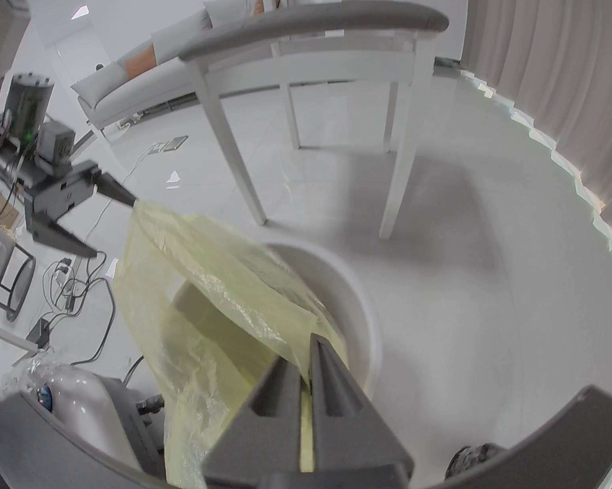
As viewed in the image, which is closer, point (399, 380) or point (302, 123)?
point (399, 380)

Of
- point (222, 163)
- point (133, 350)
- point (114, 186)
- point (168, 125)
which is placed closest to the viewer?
point (114, 186)

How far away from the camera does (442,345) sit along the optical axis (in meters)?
0.341

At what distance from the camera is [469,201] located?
503 mm

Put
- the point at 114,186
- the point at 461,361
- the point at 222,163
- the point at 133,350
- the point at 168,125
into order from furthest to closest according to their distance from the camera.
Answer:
the point at 168,125
the point at 222,163
the point at 133,350
the point at 461,361
the point at 114,186

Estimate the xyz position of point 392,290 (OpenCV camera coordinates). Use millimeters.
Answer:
(184, 99, 418)

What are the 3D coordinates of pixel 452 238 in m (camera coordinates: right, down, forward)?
(0.366, -0.010, 0.454)

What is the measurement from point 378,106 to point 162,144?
1287 mm

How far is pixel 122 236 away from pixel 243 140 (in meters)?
0.666

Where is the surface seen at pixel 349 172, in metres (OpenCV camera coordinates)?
(0.140, -0.231, 0.632)

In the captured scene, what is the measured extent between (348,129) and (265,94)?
2.710 feet

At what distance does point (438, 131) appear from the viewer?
71.0 centimetres

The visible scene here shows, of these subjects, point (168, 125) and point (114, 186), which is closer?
point (114, 186)

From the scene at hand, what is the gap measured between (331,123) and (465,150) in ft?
1.870

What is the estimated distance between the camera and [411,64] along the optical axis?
18.0cm

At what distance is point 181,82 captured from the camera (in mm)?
1183

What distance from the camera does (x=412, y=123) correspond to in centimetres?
24.6

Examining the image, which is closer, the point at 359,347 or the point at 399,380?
the point at 359,347

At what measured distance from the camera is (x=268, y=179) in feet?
2.193

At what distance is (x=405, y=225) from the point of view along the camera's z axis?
49.8 cm

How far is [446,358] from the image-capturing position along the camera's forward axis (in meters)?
0.326

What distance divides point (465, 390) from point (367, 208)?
0.478m

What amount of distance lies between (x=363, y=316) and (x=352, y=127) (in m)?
0.837
